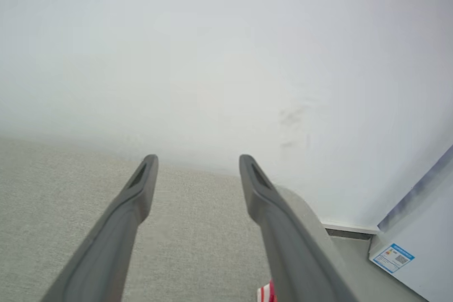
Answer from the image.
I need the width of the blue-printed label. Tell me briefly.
Close to 7.0 centimeters.
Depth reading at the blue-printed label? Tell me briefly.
Estimated at 67.3 centimeters.
